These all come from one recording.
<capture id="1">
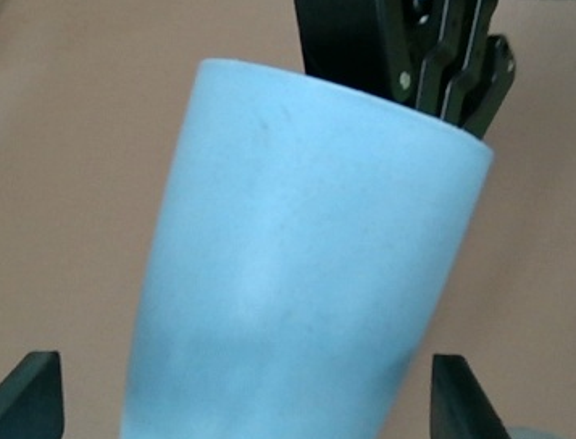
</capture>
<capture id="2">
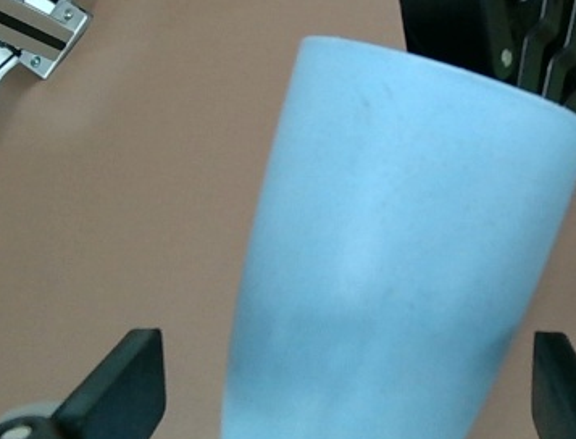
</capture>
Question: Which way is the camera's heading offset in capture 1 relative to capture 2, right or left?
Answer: right

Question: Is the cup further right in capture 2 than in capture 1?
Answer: yes

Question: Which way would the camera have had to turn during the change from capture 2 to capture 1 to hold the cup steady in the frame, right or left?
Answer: left

